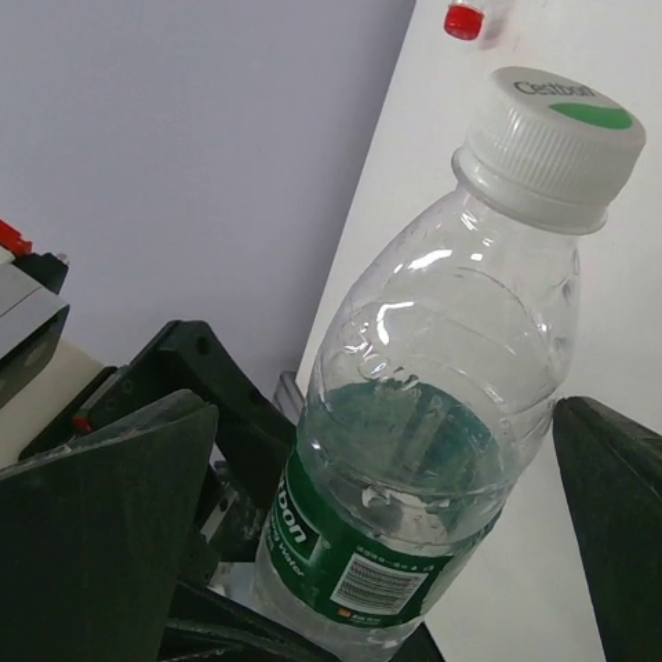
Q1. If a scanner moves across this frame left to right, which of the white cap near [548, 155] or the white-capped bottle near [442, 364] gets scanned earlier?
a: the white-capped bottle b: the white cap
A1. a

Q2. If the image were flipped top-to-bottom, would the white cap near [548, 155] lie to the right or left of the white-capped bottle near [442, 364]?
a: right b: left
A2. a

